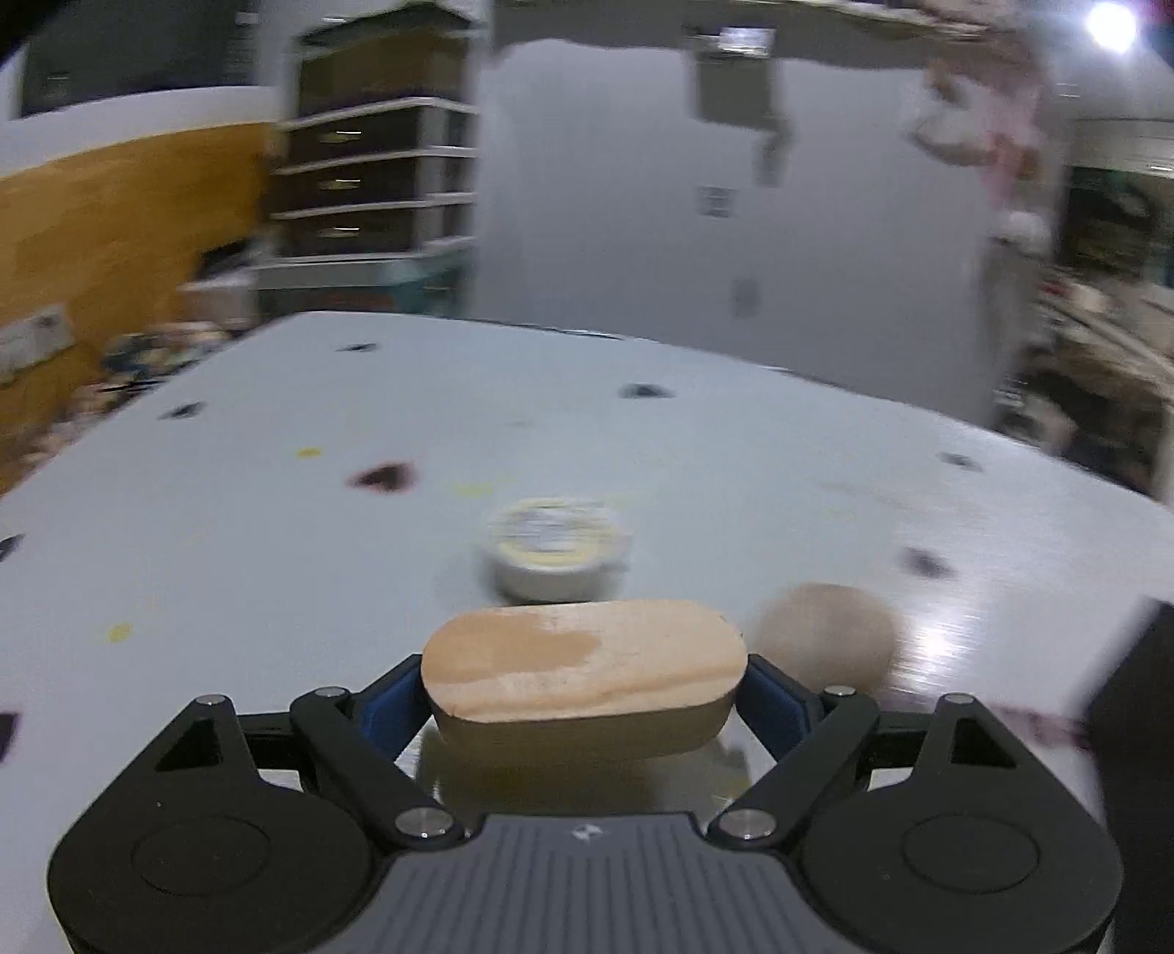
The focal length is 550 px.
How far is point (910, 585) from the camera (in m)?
0.243
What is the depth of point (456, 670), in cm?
12.0
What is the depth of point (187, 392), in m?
0.363
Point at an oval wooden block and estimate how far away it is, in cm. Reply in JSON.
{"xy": [625, 677], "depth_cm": 12.1}
